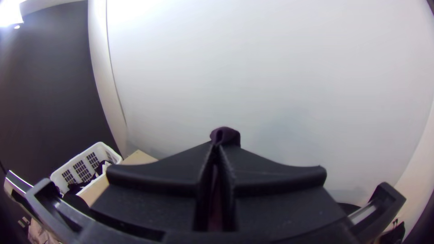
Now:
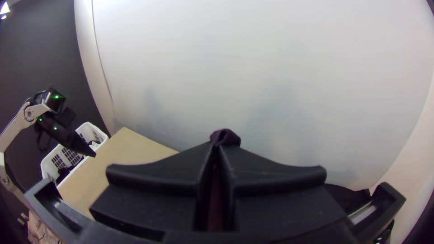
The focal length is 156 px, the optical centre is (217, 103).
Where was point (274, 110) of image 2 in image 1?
[285, 135]
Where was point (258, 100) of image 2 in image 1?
[271, 127]
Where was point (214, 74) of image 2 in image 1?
[228, 103]
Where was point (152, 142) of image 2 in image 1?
hidden
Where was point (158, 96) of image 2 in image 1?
[173, 122]
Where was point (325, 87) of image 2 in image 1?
[333, 112]
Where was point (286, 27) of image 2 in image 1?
[296, 57]
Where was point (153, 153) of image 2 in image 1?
hidden
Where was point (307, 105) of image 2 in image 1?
[316, 130]
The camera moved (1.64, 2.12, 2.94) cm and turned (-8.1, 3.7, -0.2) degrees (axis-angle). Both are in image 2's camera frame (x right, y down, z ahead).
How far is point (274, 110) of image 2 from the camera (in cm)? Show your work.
Same point in image 1: (285, 135)
Lens distortion: too large to triangulate
Depth by eye ≈ 51.2 cm
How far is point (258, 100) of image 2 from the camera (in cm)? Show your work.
Same point in image 1: (271, 127)
Lens distortion: small
With the camera's turn undone = (271, 127) rotated by (8.1, -3.7, 0.2) degrees = (259, 105)
Shift in y = 105 − 100 = 5 px, too small to triangulate
Depth by eye ≈ 52.1 cm
